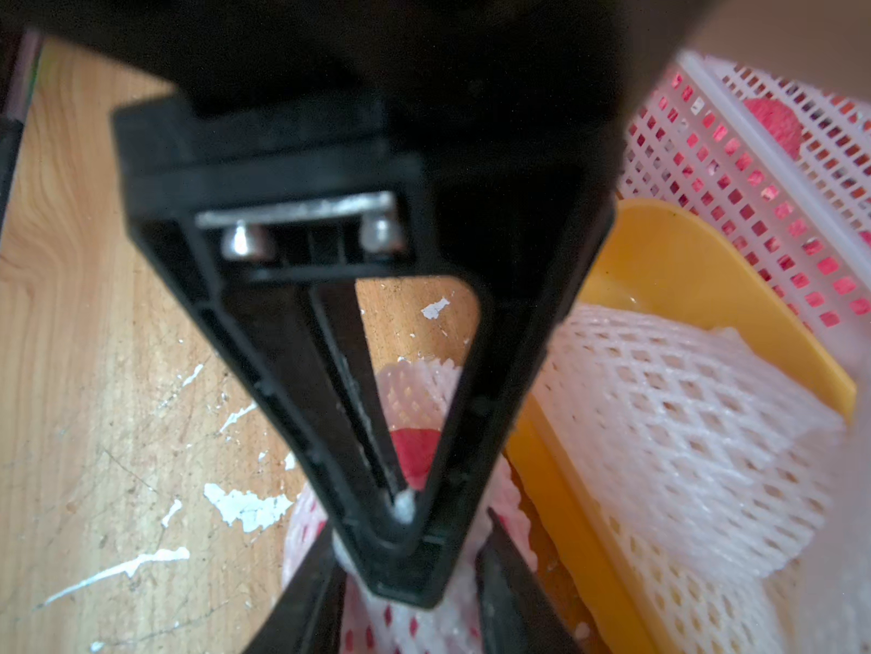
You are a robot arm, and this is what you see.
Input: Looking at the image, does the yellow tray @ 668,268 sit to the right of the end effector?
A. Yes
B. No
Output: A. Yes
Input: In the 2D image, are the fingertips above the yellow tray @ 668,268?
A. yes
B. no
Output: B. no
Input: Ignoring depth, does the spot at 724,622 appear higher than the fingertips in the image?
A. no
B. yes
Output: A. no
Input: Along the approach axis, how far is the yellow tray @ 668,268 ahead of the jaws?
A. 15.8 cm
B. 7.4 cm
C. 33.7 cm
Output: A. 15.8 cm
